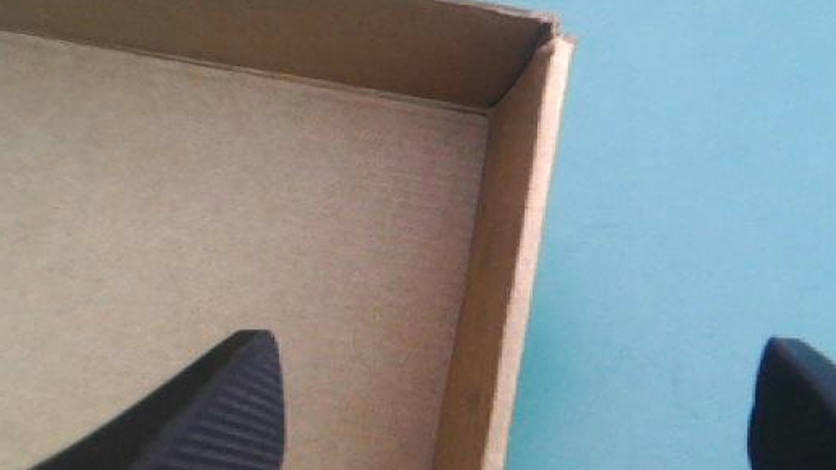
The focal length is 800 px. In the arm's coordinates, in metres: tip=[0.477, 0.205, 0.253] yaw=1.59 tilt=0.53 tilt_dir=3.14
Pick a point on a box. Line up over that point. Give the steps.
Box: pixel (241, 144)
Spot straight below the gripper: (503, 348)
Gap right in the picture ≈ -0.085 m
Gap up in the picture ≈ 0.063 m
Picture right, in the arm's axes = (cos(yaw), sin(yaw)) = (cos(1.59), sin(1.59)) = (-0.019, 1.000)
Picture up, in the arm's axes = (-sin(yaw), cos(yaw)) = (-1.000, -0.019)
Move = gap right × picture right + gap up × picture up = -0.085 × (-0.019, 1.000) + 0.063 × (-1.000, -0.019) = (-0.061, -0.086) m
New position = tip + move = (0.477, 0.205) + (-0.061, -0.086) = (0.416, 0.119) m
Distance to move = √((-0.061)² + (-0.086)²) = 0.105 m
Already lined up (within 0.02 m)? 0.105 ≥ 0.02, so no
